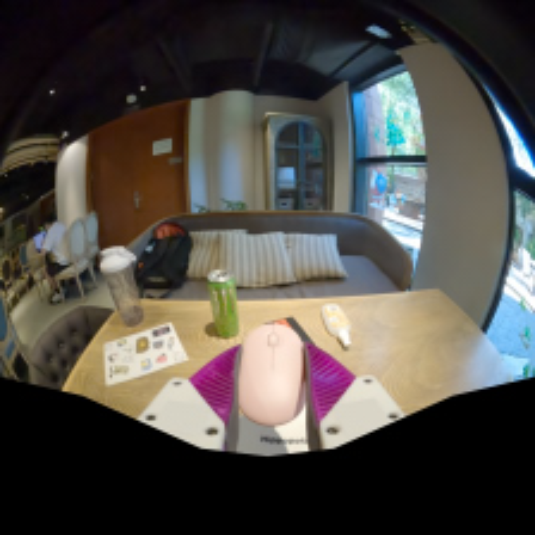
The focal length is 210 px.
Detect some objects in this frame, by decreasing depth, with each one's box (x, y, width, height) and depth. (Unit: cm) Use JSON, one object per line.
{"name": "brown wooden door", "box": [88, 100, 101, 148], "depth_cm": 255.3}
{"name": "glass door cabinet", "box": [265, 115, 67, 95], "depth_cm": 229.0}
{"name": "gray sofa", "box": [129, 210, 284, 91], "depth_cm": 130.7}
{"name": "striped pillow", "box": [186, 229, 60, 50], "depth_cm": 130.2}
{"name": "striped pillow", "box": [287, 234, 62, 48], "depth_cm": 123.6}
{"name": "striped pillow", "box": [220, 232, 76, 55], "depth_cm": 121.9}
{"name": "black backpack", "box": [134, 222, 57, 77], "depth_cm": 118.4}
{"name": "white glue bottle", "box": [322, 303, 29, 46], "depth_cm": 47.4}
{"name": "sticker sheet", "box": [103, 322, 86, 63], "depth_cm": 41.3}
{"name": "green soda can", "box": [208, 270, 31, 69], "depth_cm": 40.7}
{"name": "clear plastic tumbler", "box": [100, 246, 43, 81], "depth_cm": 40.5}

